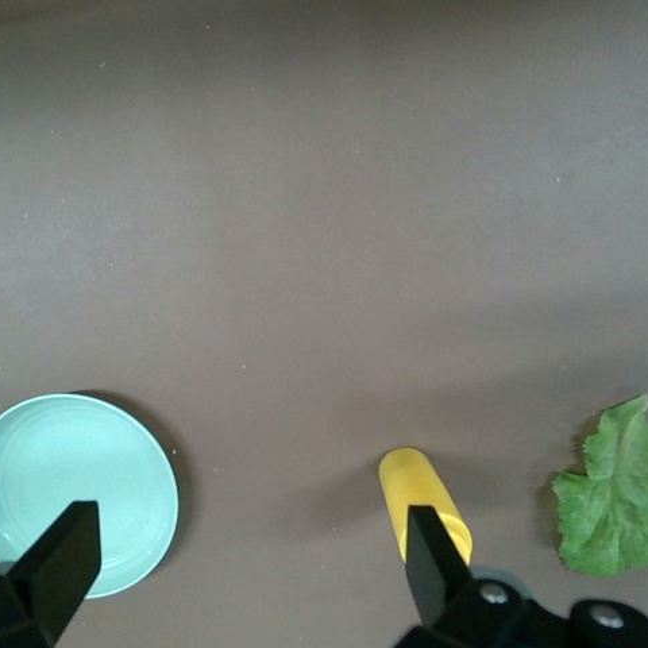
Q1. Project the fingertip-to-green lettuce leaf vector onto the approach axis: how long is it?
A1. 28.4 cm

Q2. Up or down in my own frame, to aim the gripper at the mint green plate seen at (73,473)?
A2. Down

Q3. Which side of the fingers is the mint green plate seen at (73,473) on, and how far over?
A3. Left by 19.3 cm

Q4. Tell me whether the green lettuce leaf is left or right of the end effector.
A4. Right

